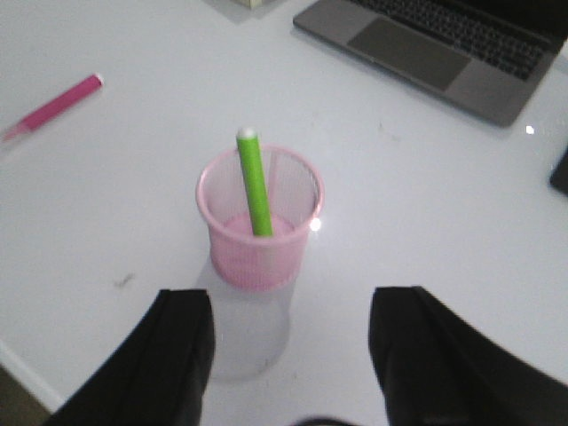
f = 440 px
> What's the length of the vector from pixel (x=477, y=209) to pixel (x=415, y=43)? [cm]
It's about 24.4 centimetres.
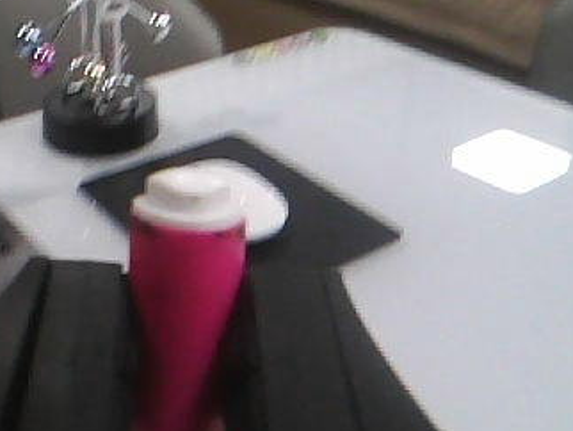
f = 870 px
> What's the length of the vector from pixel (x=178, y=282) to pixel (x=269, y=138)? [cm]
It's about 68.0 centimetres.
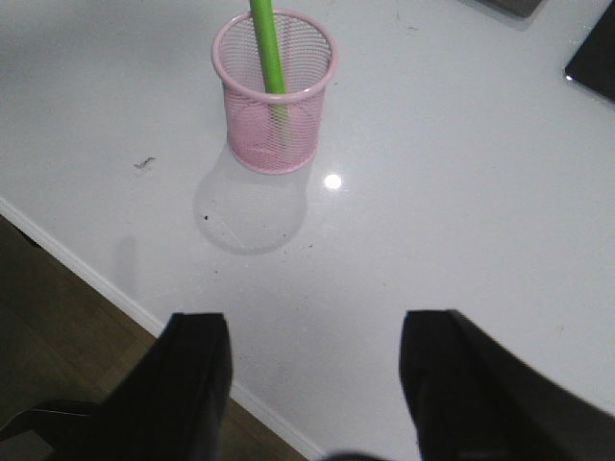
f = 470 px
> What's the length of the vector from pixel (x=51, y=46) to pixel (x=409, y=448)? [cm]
It's about 46.5 centimetres.
